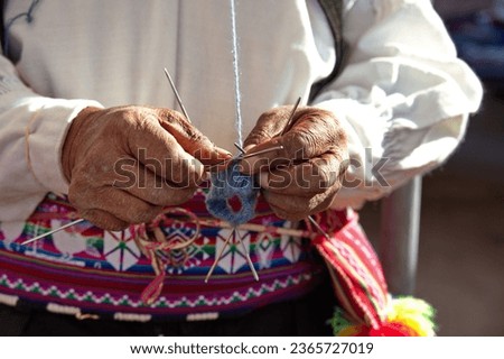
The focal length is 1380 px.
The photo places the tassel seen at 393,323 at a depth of 128.2 cm.
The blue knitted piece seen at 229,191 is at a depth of 105.7 cm.
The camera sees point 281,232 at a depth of 121.7 cm.
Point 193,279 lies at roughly 119.4 cm from the camera.
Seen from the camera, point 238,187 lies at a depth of 105.4 cm.
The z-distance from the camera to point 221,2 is 119.2 cm.
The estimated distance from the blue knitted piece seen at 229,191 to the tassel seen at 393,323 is 29.8 cm.
